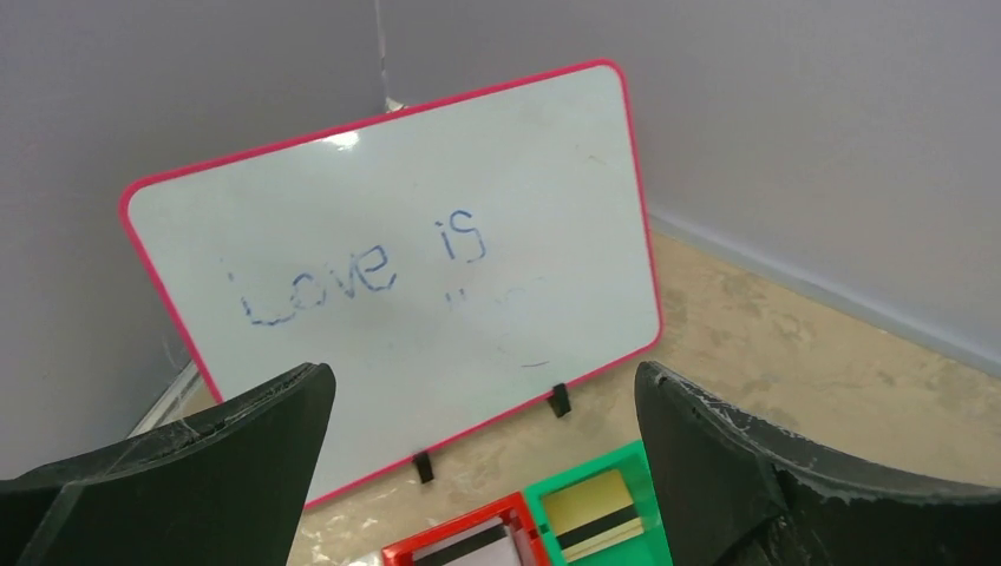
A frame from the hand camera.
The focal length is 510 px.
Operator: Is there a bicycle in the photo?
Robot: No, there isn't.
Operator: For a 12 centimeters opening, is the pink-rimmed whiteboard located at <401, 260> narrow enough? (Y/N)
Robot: N
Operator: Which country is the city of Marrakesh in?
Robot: Morocco
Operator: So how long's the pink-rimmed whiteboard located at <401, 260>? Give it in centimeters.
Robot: It's 41.7 centimeters long.
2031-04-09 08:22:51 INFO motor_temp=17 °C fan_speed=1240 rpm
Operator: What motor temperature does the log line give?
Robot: The log line gives a motor temperature of 17 °C.
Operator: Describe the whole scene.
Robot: A pink-edged whiteboard with blue handwriting stands in front of plain grey walls on a mottled tan surface. Red and green open containers sit near the bottom, and two dark gripper fingers reach in from the lower left and right.
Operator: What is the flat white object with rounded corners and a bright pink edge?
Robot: A whiteboard
